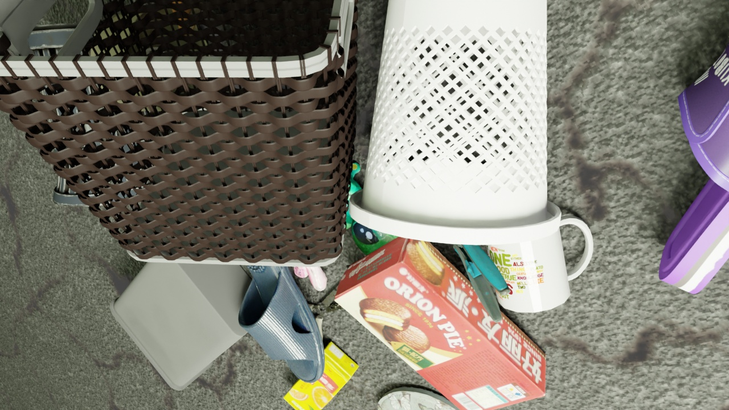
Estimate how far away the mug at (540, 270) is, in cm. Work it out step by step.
Edges: (497, 293), (592, 256)
Actual size ≈ 10.6 cm
Size in pixels = √((592 - 497)² + (293 - 256)²) = 102 px
Focal length ≈ 520 px
Depth = focal length · actual size / size in pixels = 520 · 10.6 / 102 = 54.0 cm
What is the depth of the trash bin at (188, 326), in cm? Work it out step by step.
Edges: (146, 357), (243, 268)
Actual size ≈ 21.3 cm
Size in pixels = √((243 - 146)² + (357 - 268)²) = 132 px
Depth = focal length · actual size / size in pixels = 520 · 21.3 / 132 = 83.9 cm
